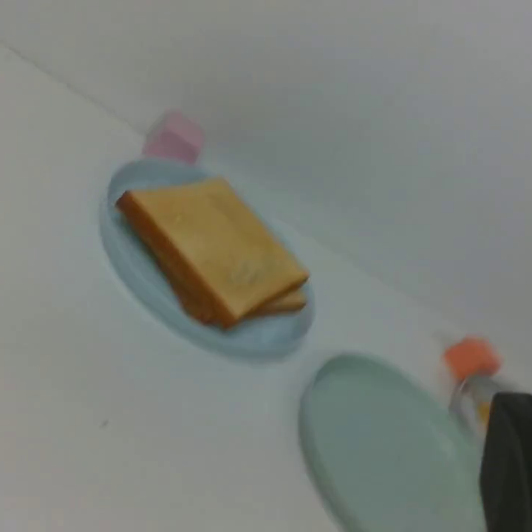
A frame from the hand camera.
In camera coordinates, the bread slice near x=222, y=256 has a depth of 0.44 meters.
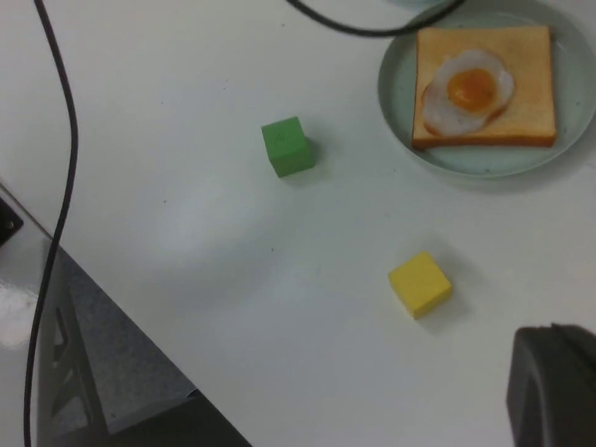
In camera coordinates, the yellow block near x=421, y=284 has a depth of 0.42 meters.
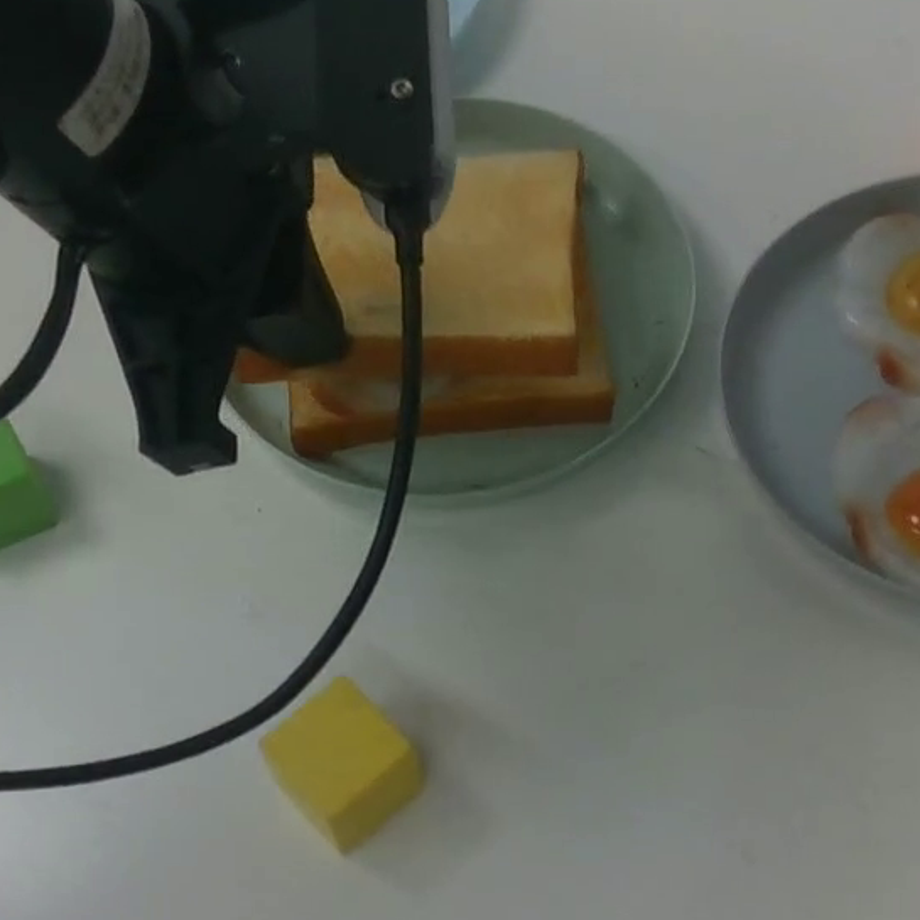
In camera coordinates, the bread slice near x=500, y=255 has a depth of 0.54 meters.
